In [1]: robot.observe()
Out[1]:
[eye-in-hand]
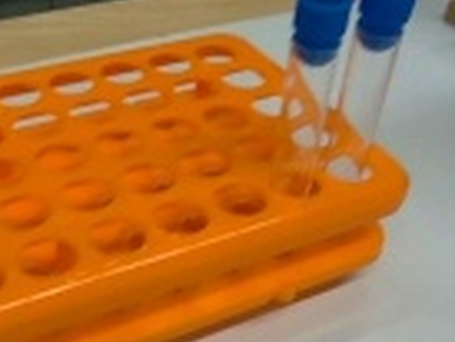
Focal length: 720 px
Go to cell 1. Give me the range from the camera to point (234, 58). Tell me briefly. Looks like 32.5 centimetres.
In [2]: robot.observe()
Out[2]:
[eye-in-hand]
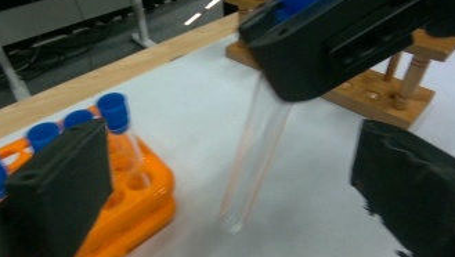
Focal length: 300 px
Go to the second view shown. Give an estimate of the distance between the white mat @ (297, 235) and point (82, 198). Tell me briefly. Close to 18.5 centimetres.
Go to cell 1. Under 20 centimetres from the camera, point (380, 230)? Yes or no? No
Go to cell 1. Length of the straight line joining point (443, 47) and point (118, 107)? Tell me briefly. I'd say 25.7 centimetres.
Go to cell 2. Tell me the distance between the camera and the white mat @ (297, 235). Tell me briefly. Close to 22.4 centimetres.
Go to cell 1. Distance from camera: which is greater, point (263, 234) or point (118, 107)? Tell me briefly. Point (118, 107) is further away.
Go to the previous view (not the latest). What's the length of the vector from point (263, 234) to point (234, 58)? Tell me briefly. About 11.6 centimetres, straight-line.
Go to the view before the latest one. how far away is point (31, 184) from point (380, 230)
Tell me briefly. 12.9 centimetres or so.
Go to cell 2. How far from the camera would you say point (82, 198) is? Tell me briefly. Close to 7.3 centimetres.
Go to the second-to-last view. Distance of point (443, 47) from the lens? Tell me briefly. It's about 46.1 centimetres away.
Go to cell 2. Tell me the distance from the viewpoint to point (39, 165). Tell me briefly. Somewhere near 6.4 centimetres.
